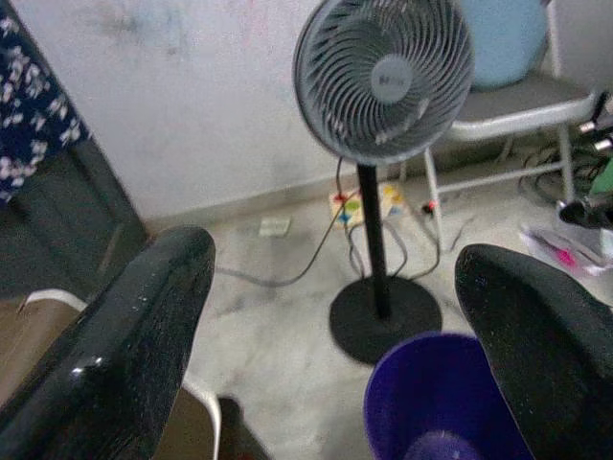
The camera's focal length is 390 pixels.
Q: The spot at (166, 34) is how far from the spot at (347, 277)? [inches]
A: 34 inches
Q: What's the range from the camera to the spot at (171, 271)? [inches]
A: 3 inches
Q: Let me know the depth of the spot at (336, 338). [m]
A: 0.97 meters
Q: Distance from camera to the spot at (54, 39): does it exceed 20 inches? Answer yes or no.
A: yes
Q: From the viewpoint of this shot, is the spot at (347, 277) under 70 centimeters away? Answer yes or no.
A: no
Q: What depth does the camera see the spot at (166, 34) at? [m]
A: 1.08 meters
